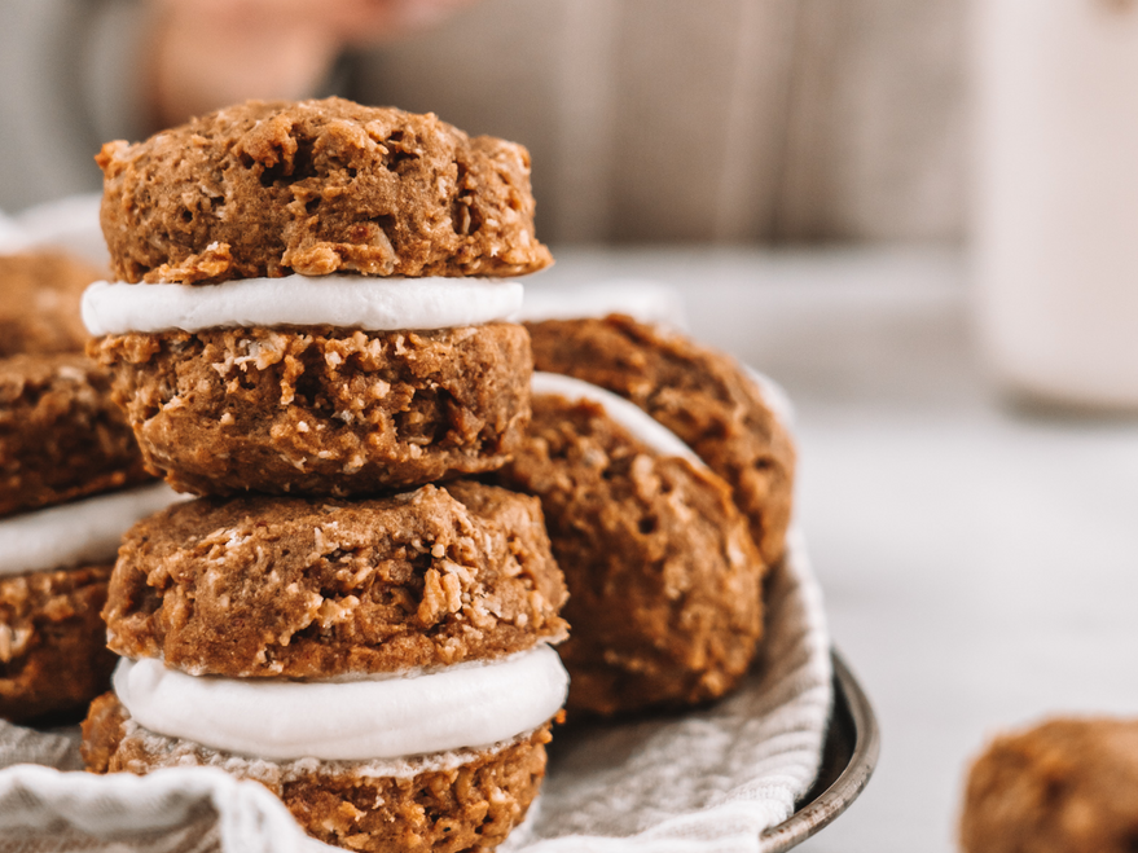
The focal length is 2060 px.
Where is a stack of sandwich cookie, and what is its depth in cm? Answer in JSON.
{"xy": [343, 403], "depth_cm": 28.0}
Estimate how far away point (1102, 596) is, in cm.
41.1
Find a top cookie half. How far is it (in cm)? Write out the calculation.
Position in the image: (316, 198)
Opposite edges: (105, 198), (531, 198)
Size in the image = 531 - 105 = 426 px
True size ≈ 5.8 cm
Depth = focal length · true size / size in the image = 2060 · 5.8 / 426 = 28.0 cm
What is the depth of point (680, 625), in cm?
32.2
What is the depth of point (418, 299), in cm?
28.3
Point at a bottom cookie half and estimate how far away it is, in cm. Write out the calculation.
Position in the image: (357, 797)
Opposite edges: (83, 750), (524, 813)
Size in the image = √((524 - 83)² + (813 - 750)²) = 445 px
True size ≈ 6.1 cm
Depth = focal length · true size / size in the image = 2060 · 6.1 / 445 = 28.2 cm
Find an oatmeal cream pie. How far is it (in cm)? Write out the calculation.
Position in the image: (346, 660)
Opposite edges: (108, 625), (565, 689)
Size in the image = √((565 - 108)² + (689 - 625)²) = 461 px
True size ≈ 6.3 cm
Depth = focal length · true size / size in the image = 2060 · 6.3 / 461 = 28.2 cm
